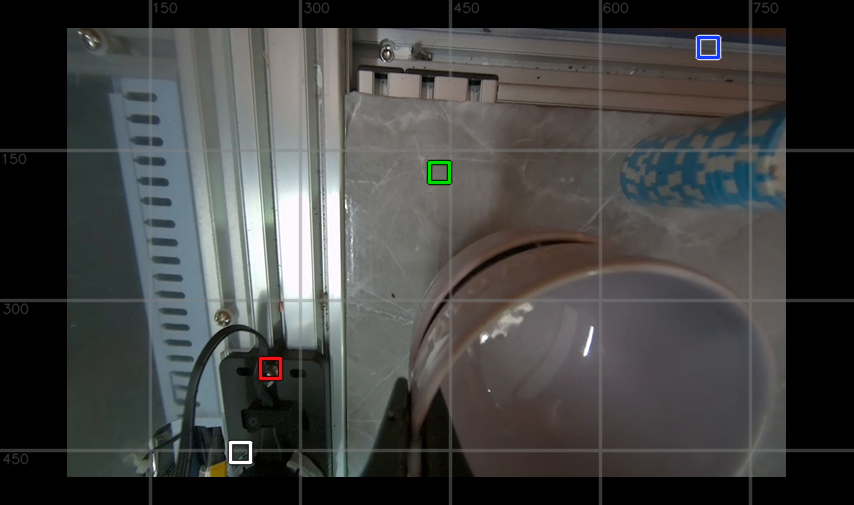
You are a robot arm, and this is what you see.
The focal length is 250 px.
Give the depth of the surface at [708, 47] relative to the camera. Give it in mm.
174 millimetres
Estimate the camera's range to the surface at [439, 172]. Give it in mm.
151 millimetres
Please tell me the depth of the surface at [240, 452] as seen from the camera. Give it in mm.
175 millimetres
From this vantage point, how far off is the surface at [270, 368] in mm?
163 millimetres
